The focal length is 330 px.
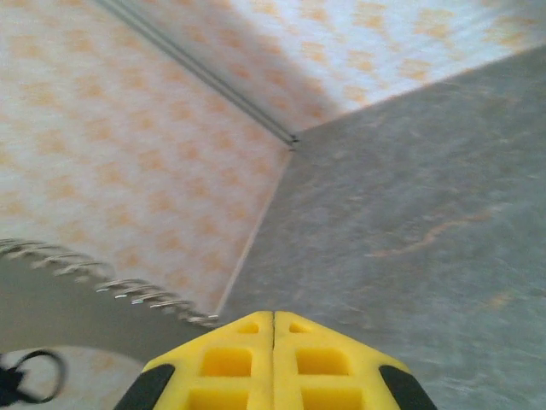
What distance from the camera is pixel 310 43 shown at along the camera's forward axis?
2.019 ft

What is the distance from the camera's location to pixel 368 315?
432 mm

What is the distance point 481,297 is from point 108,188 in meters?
0.702

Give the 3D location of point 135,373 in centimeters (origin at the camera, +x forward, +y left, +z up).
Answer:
(74.2, 31.7, -38.5)

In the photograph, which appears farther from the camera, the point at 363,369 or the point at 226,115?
the point at 226,115

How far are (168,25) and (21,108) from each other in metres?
0.345

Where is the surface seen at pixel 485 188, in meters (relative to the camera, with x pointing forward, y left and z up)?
(0.394, -0.248, 0.016)

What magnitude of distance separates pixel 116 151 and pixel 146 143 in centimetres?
6.6

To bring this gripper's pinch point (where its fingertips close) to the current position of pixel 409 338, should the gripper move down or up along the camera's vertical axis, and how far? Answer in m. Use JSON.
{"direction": "down", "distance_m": 0.119}

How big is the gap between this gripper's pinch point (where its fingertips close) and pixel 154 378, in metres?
0.041

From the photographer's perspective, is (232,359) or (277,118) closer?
(232,359)

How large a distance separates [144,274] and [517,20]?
801 mm

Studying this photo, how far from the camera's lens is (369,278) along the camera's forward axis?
46.2 cm

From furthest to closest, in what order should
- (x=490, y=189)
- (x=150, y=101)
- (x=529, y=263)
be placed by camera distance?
(x=150, y=101) > (x=490, y=189) > (x=529, y=263)

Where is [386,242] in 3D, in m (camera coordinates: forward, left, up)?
(0.471, -0.155, -0.056)

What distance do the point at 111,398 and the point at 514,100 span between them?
36.02 inches

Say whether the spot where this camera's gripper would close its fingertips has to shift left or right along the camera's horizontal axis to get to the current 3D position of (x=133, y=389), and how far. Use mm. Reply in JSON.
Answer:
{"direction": "left", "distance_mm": 25}

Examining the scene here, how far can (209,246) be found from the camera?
837 millimetres

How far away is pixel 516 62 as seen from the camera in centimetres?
45.0

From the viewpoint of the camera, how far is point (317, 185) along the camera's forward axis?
2.255 ft

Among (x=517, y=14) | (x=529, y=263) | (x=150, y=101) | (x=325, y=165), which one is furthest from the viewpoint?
(x=150, y=101)

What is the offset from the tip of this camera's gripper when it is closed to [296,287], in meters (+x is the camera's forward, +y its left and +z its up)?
(0.484, -0.034, -0.112)

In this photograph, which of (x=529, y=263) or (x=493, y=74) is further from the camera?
(x=493, y=74)

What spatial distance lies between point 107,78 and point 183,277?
48.0 cm

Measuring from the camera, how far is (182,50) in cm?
78.8

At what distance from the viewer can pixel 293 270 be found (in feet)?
2.001

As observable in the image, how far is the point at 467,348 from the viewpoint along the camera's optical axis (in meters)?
0.324
